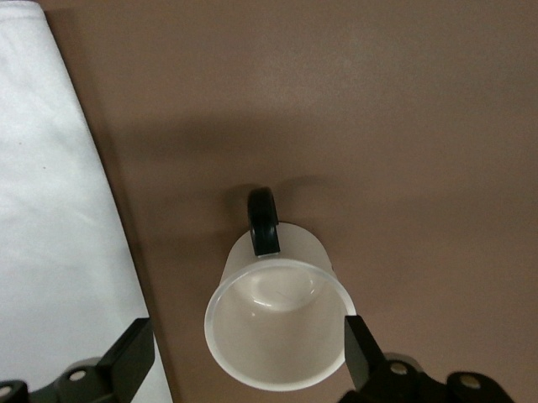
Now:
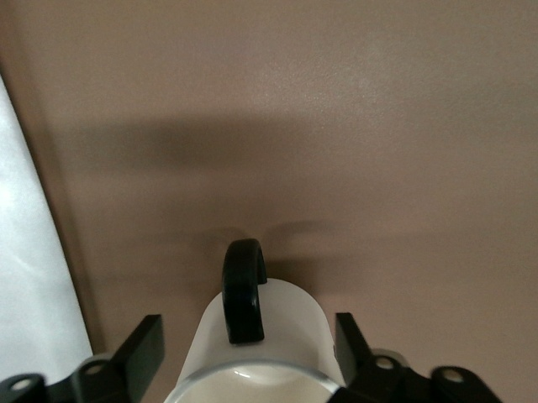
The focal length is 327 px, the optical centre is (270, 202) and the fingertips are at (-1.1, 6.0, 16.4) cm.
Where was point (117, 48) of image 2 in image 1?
[153, 51]
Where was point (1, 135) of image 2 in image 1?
[74, 123]
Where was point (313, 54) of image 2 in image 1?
[306, 43]
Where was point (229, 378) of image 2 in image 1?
[250, 306]
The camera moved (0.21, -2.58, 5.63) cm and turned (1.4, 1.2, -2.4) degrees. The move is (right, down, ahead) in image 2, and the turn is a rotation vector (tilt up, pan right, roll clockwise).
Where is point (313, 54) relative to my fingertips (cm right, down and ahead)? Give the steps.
Same point in image 1: (306, 43)
Lens distortion: small
Without the rotation = (306, 43) rotated by (-1.4, -1.2, 2.4) degrees = (305, 55)
Parallax in x = 305 - 313 = -8 px, too small to triangulate
Depth ≈ 18.1 cm
Right of the camera = (x - centre x) * depth / focal length = (313 - 270) * 18.1 / 327 = 2.4 cm
Down from the camera = (y - centre y) * depth / focal length = (54 - 202) * 18.1 / 327 = -8.2 cm
Offset = (right, down, depth) - fingertips = (2.4, -8.2, 18.1) - (-1.1, 6.0, 16.4) = (3.5, -14.2, 1.7) cm
Between the fingers? no
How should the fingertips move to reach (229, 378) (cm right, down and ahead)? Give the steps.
Same point in image 1: (250, 306)
Lens distortion: small
Without the rotation = (250, 306) rotated by (-1.4, -1.2, 2.4) degrees = (238, 314)
Parallax in y = 314 - 378 = -64 px
Pixels from centre = 314 - 202 = 112 px
Depth = (focal length * move down - pixels from centre * move ahead) / parallax = (327 * (-2.58) - 112 * 5.63) / (-64) = (-843.66 - 630.56) / (-64) = -1474.22 / (-64) = 23.0 cm
Right of the camera ≈ -3.0 cm
Down from the camera ≈ 12.5 cm
Offset = (right, down, depth) - fingertips = (-3.0, 12.5, 23.0) - (-1.1, 6.0, 16.4) = (-1.9, 6.5, 6.6) cm
Between the fingers? no
